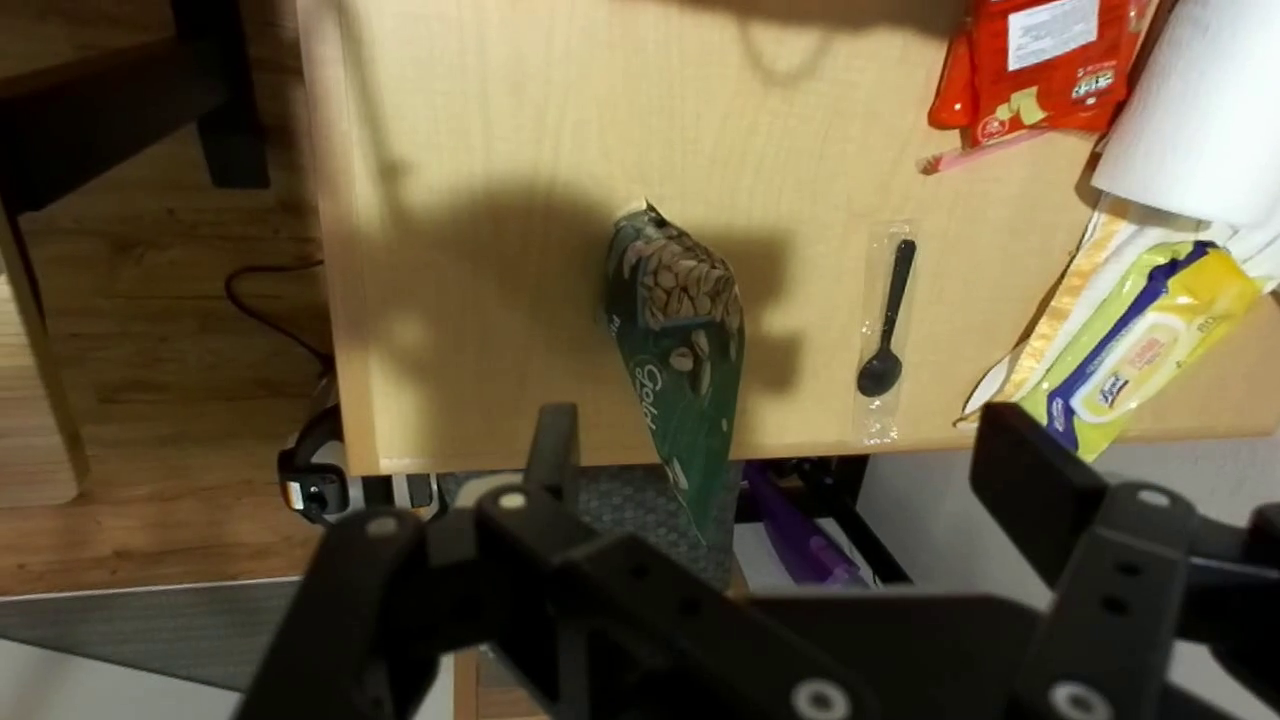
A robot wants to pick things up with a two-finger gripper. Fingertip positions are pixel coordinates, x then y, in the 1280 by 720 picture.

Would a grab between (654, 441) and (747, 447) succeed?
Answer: Yes

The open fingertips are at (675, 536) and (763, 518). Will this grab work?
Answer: No

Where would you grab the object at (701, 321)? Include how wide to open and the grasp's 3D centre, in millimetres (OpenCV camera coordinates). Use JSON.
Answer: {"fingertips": [[627, 399], [755, 393]], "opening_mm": 70, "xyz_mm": [25, 18, 387]}

